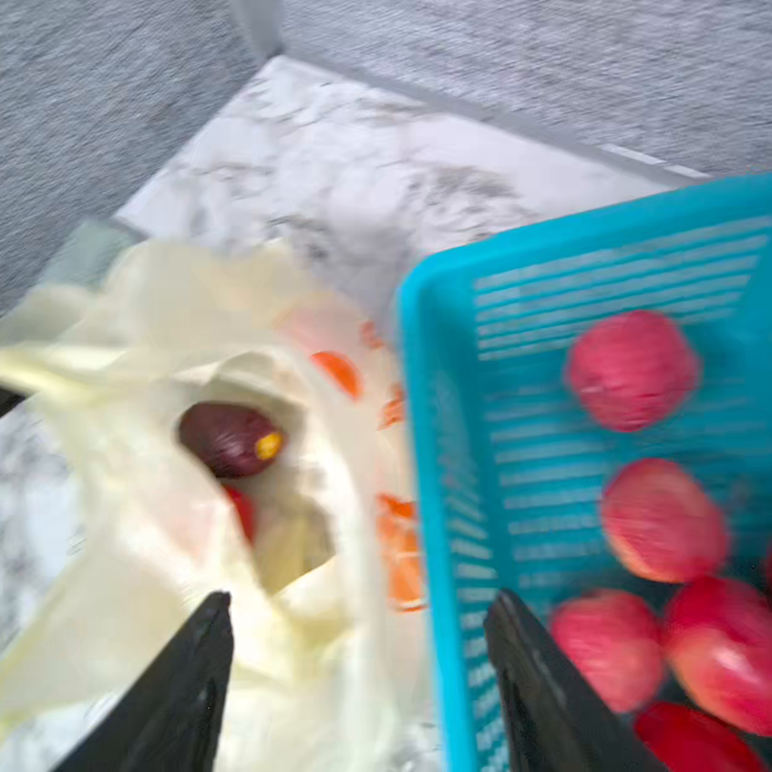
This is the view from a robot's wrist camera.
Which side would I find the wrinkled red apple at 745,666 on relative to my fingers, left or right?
right
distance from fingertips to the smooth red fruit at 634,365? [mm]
~231 mm
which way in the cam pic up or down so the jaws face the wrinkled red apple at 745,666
down
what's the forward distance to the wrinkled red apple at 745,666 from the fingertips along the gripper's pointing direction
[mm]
~57 mm
